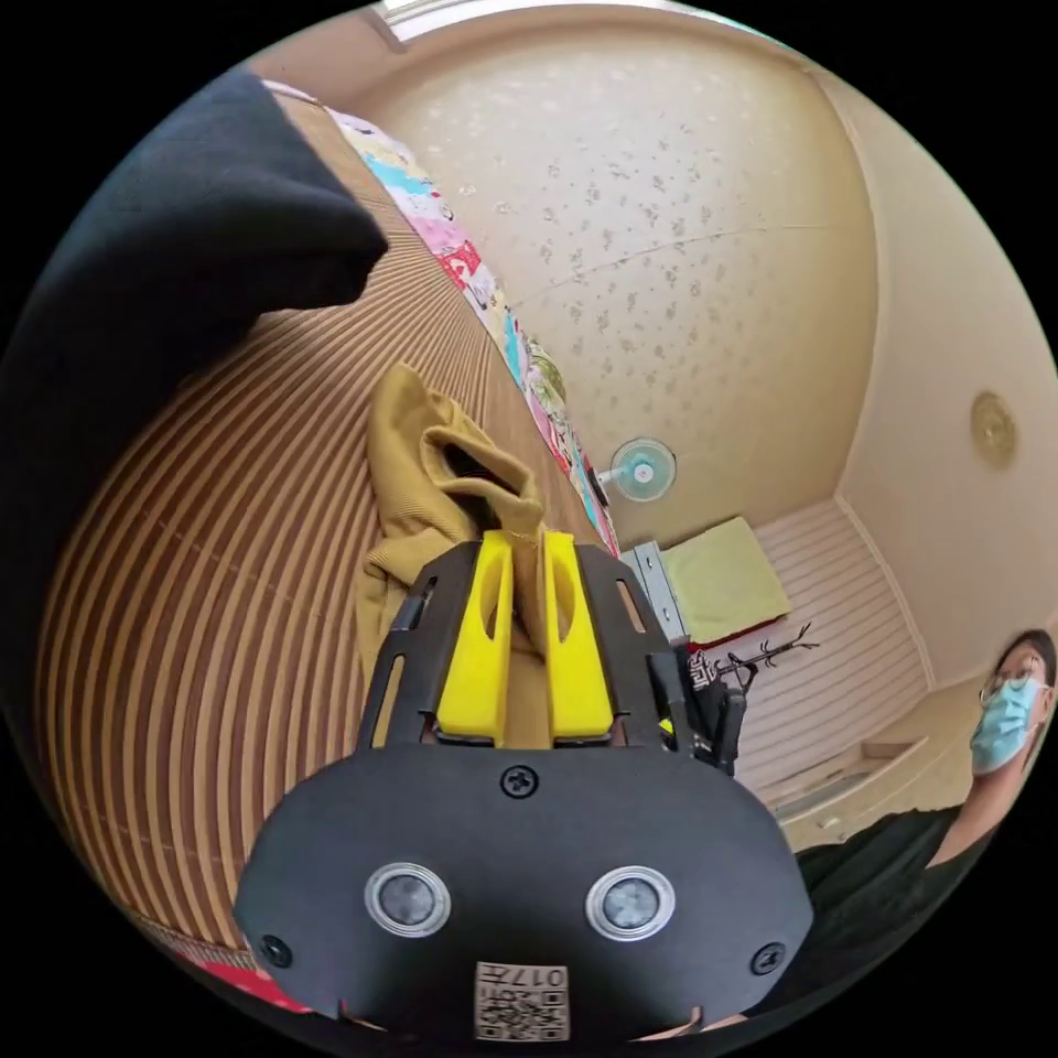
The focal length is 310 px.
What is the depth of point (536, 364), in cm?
171.0
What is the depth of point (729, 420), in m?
2.483
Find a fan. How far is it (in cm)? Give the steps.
Location: (640, 468)
Opposite edges: (622, 495), (663, 444)
Size in pixels = sqrt((663 - 622)^2 + (495 - 444)^2) = 65 px
True size: about 52.7 cm
Depth = focal length * true size / size in pixels = 310 * 52.7 / 65 = 251.3 cm
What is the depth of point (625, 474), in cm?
244.9
